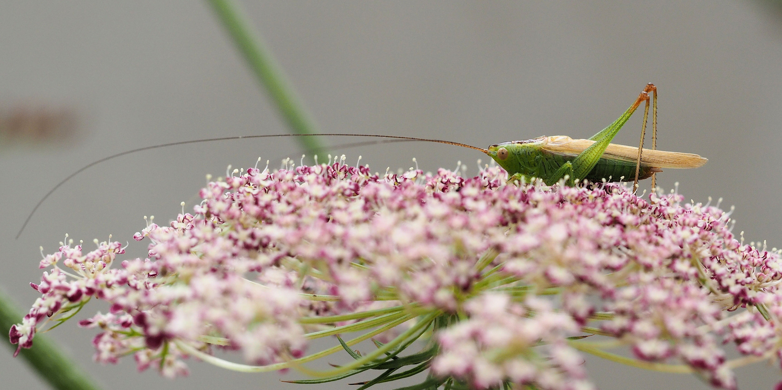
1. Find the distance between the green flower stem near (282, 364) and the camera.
Its depth is about 0.068 m.
